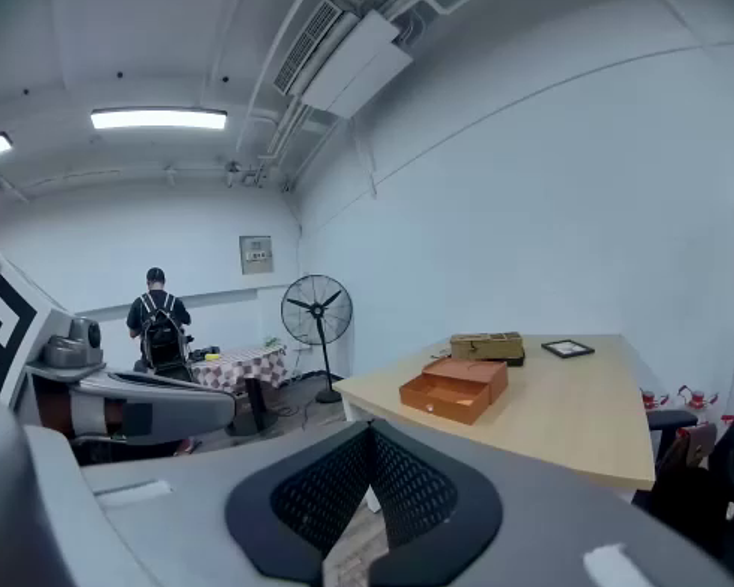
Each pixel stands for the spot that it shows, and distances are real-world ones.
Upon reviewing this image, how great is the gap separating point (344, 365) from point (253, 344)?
1.346 m

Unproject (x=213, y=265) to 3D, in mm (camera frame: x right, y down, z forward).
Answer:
(-2084, -411, 2751)

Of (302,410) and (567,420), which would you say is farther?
(302,410)

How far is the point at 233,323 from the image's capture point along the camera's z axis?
2846 millimetres

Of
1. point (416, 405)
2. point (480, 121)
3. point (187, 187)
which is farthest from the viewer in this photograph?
point (187, 187)

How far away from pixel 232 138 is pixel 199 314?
2.258m

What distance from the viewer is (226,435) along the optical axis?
1710 mm

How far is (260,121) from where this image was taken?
7.100 ft

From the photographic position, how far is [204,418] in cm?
11.2

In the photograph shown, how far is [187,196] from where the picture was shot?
259.1 centimetres

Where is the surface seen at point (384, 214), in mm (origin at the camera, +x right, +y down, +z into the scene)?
(156, -704, 1959)

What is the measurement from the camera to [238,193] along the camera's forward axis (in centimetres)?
301.0

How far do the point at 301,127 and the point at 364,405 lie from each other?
9.188ft

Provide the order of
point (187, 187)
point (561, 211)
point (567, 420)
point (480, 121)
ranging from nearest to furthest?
point (567, 420) → point (561, 211) → point (480, 121) → point (187, 187)

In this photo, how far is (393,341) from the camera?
203.0 cm

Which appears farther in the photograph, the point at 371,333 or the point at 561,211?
the point at 371,333

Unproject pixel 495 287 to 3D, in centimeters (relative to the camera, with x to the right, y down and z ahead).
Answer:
(77.8, -4.5, 125.8)

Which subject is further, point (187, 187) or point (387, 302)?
point (187, 187)

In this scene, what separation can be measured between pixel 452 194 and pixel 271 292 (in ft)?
8.920

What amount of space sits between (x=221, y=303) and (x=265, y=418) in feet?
5.471

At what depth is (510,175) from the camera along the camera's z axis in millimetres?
1105

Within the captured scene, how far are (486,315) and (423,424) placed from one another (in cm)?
103.6

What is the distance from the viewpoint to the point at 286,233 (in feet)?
11.114
